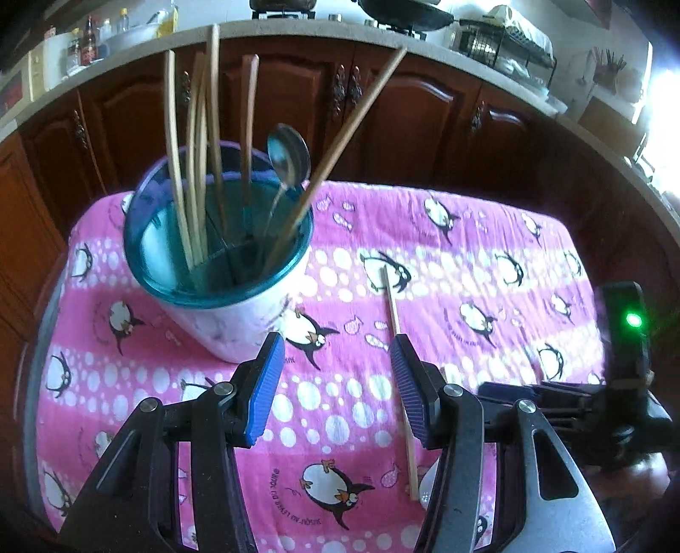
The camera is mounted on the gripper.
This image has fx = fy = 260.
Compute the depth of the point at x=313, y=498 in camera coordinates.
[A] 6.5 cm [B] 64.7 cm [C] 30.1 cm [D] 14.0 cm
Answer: [D] 14.0 cm
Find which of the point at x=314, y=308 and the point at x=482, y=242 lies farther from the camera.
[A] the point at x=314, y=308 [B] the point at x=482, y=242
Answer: [B] the point at x=482, y=242
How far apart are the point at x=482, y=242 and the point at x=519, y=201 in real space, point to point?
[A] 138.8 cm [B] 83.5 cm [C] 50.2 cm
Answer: [B] 83.5 cm
